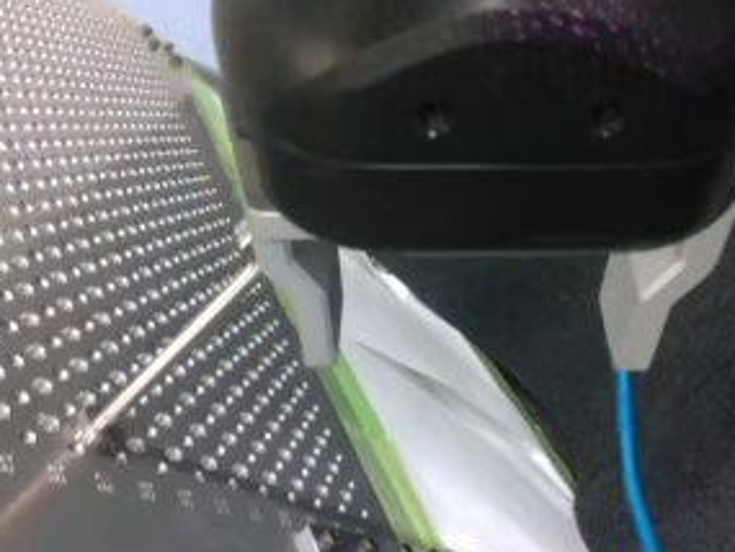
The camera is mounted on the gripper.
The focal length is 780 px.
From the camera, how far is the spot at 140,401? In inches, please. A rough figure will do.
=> Estimated at 14 inches.
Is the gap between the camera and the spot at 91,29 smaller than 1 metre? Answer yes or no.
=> yes
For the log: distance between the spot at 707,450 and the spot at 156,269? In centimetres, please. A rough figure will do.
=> Just about 52 centimetres.
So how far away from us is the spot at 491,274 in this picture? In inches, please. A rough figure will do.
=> The spot at 491,274 sits about 39 inches away.
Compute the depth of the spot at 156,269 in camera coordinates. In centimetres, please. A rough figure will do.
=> It's about 47 centimetres away.
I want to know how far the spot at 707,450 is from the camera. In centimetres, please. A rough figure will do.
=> Its depth is about 69 centimetres.
